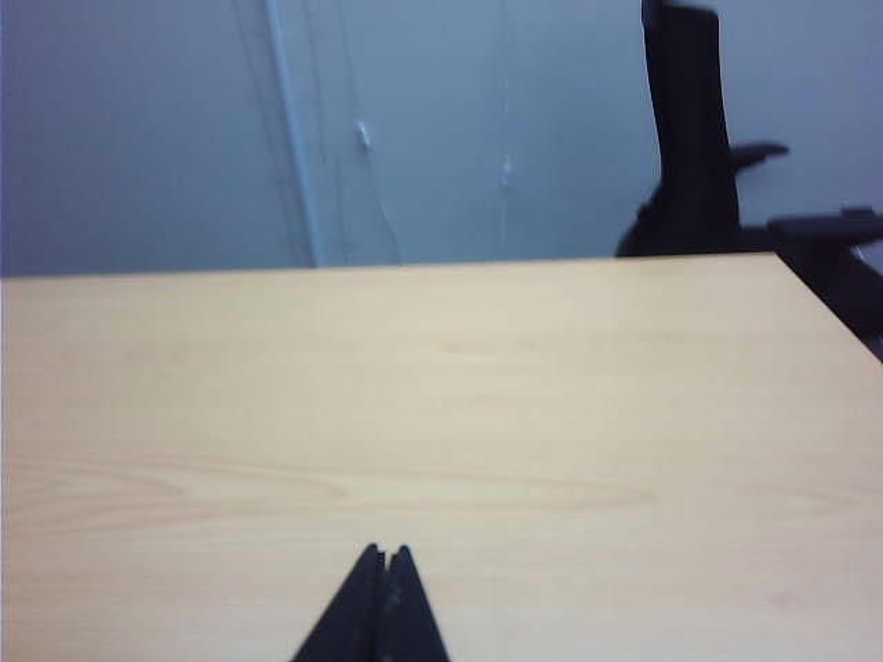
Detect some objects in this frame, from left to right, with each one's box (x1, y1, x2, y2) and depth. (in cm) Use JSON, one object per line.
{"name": "black office chair", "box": [617, 0, 788, 257], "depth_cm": 137.3}
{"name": "black office chair", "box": [768, 208, 883, 361], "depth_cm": 120.6}

